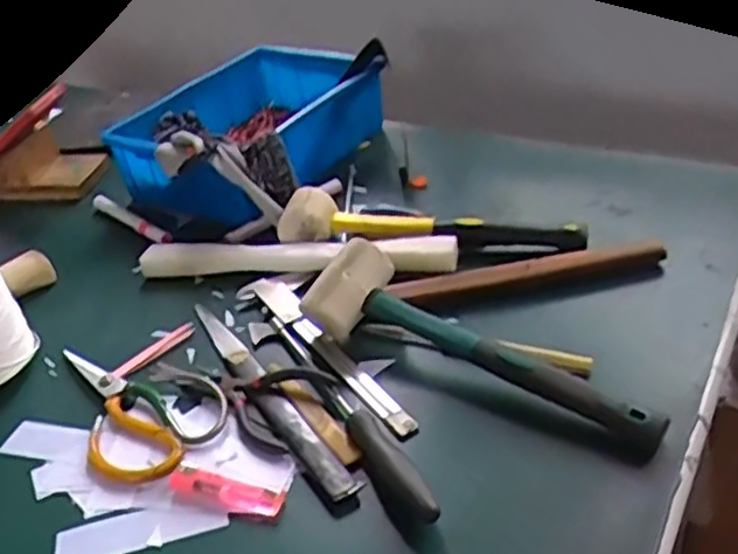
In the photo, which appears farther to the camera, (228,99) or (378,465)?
(228,99)

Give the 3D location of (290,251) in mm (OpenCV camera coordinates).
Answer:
(-73, -23, 724)

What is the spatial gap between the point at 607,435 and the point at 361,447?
16.7cm

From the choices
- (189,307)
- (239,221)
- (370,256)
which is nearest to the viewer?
(370,256)

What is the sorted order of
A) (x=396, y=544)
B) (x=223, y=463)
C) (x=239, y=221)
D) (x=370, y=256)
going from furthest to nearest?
(x=239, y=221)
(x=370, y=256)
(x=223, y=463)
(x=396, y=544)

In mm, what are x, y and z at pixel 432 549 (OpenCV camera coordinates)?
(39, 168, 481)

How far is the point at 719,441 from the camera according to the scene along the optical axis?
101.6 cm

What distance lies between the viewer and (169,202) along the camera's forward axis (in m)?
0.841

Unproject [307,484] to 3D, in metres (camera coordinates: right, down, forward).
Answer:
(-0.040, 0.135, 0.512)

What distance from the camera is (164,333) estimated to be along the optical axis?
684mm

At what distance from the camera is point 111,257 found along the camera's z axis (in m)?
0.809

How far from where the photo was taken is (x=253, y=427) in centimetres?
57.2

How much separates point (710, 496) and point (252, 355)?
0.747m

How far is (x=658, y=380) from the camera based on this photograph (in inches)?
24.20

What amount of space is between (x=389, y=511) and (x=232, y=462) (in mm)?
120

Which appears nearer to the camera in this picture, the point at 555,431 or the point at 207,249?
the point at 555,431

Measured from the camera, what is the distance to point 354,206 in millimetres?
833

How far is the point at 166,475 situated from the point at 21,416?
157 millimetres

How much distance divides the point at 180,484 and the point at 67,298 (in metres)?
0.301

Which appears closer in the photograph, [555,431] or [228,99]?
[555,431]

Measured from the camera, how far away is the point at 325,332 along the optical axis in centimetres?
63.4

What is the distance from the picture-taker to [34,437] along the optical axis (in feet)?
1.935

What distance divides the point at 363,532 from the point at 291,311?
9.15 inches
